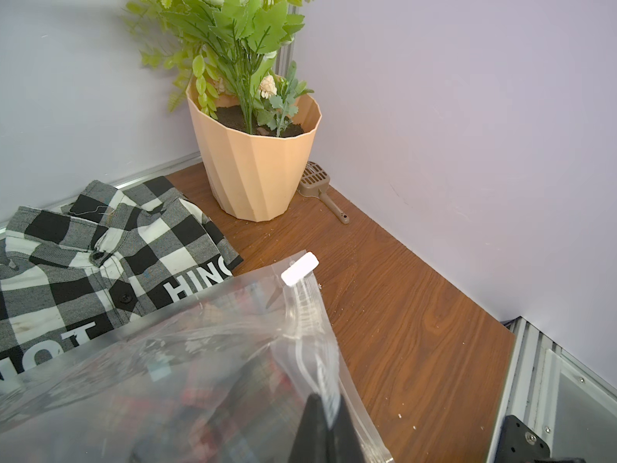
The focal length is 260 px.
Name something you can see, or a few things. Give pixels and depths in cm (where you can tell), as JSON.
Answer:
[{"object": "plant pot", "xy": [257, 168], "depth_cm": 38.9}, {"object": "black-and-white checked shirt", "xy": [84, 272], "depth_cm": 35.5}, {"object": "white slider", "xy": [299, 269]}, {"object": "vacuum bag", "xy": [200, 361]}]

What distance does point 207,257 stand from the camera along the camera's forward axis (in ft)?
1.289

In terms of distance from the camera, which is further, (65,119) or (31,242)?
(65,119)

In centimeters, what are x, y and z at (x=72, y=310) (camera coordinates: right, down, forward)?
(-27.4, 8.7, 31.3)

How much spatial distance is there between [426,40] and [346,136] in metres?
0.209

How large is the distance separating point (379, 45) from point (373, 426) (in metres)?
0.549

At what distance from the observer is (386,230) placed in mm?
560

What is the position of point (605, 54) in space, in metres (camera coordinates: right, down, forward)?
(0.339, -0.189, 0.290)

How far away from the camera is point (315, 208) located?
54.9 cm

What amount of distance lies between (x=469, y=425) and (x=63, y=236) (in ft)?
2.034

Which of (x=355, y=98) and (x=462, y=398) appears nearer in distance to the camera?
(x=462, y=398)

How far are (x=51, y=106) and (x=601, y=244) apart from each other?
0.787 m

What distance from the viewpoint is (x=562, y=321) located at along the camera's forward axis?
44.2 cm

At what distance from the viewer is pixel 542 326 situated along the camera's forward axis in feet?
1.546

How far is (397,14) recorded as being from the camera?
412 millimetres

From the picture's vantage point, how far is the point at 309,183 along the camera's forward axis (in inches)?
21.90

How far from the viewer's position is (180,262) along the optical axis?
0.378 meters

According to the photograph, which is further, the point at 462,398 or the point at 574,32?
the point at 462,398
